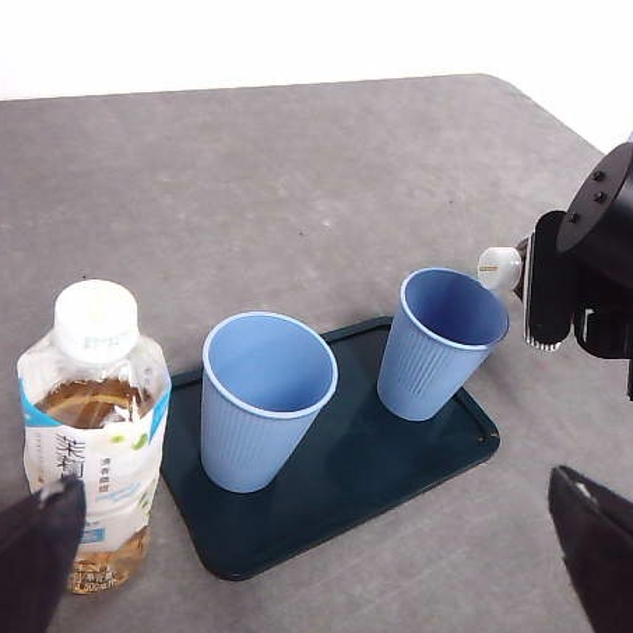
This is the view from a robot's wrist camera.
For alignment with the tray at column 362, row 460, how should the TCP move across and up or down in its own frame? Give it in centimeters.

right 3.2, down 19.2

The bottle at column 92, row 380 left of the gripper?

Yes.

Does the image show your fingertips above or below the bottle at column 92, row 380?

Below.

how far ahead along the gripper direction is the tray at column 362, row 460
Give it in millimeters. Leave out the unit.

322

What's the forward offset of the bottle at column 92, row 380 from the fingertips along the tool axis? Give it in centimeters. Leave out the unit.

13.2

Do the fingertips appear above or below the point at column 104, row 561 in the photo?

Above.

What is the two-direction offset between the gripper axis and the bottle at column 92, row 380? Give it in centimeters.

left 9.3, down 3.7

